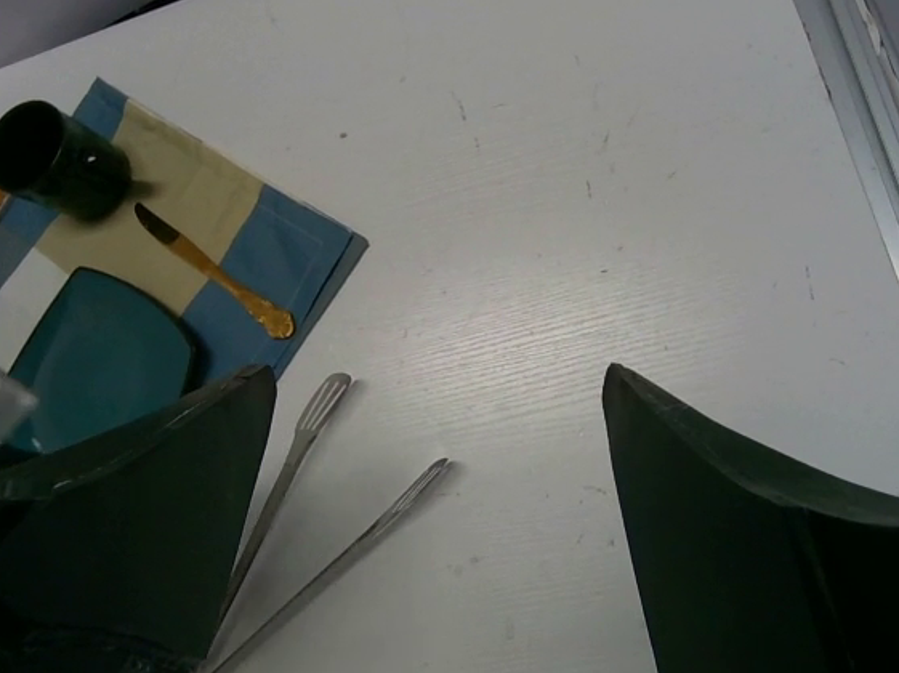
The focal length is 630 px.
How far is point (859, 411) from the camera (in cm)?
41.5
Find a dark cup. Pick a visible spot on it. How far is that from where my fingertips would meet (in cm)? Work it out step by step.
Where the fingertips would meet: at (436, 380), depth ≈ 14.9 cm
Dark cup: at (95, 180), depth ≈ 57.7 cm
Ahead = object depth - fingertip depth = 57.7 - 14.9 = 42.8 cm
Right of the fingertips ≈ -33.5 cm
Down from the fingertips ≈ -13.8 cm
Distance = √(ahead² + right² + down²) = √(42.8² + (-33.5)² + (-13.8)²) = 56.1 cm
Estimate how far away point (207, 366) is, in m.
0.549
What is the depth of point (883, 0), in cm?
47.7
